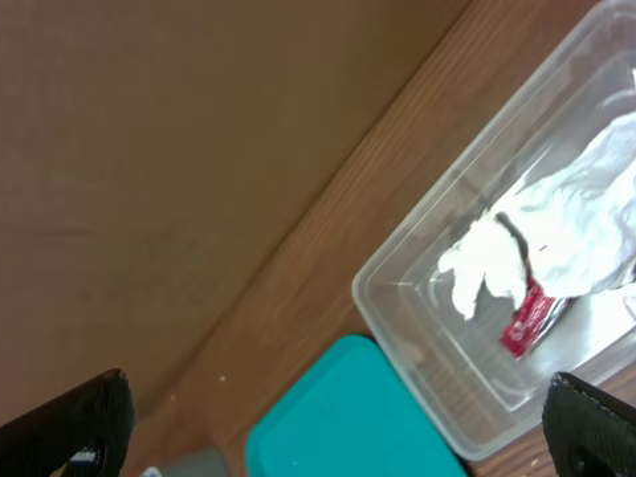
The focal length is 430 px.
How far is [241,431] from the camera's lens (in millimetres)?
671

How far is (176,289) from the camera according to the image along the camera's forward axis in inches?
24.10

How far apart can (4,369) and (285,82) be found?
498 mm

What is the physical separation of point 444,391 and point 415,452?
79 millimetres

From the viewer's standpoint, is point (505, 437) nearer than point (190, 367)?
Yes

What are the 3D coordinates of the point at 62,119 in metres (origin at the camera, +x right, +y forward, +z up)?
(-0.210, 0.362, 0.098)

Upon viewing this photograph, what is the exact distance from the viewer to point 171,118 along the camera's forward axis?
40.9 cm

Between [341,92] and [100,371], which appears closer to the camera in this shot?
[341,92]

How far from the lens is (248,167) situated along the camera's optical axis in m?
0.506

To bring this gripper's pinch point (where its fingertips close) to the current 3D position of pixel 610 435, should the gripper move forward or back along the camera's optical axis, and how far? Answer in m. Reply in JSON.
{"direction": "back", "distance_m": 0.024}

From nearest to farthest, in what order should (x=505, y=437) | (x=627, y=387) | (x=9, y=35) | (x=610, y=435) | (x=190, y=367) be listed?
(x=610, y=435) → (x=9, y=35) → (x=627, y=387) → (x=505, y=437) → (x=190, y=367)

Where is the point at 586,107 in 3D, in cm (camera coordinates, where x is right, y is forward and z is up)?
(24.4, 37.7, 11.9)

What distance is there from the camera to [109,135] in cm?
39.2

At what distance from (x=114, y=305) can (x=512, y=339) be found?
0.479 metres

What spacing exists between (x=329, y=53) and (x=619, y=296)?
35.2cm

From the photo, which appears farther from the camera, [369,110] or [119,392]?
[369,110]

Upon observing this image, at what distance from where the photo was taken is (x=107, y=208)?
45.1cm

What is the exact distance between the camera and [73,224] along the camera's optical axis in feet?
1.459

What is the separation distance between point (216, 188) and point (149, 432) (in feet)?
2.013

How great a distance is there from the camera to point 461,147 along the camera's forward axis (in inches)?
18.22

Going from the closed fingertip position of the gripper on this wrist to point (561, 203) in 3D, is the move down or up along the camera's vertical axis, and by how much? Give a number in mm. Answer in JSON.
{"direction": "up", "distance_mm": 64}

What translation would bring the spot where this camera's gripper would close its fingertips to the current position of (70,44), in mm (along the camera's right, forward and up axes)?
(-187, 228, 178)

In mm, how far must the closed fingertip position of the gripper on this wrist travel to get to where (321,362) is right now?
478

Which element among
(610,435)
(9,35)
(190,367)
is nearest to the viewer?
(610,435)

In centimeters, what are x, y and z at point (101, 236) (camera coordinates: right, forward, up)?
(-23.4, 47.4, 0.2)

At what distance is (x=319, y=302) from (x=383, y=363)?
125 millimetres

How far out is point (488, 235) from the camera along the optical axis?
404mm
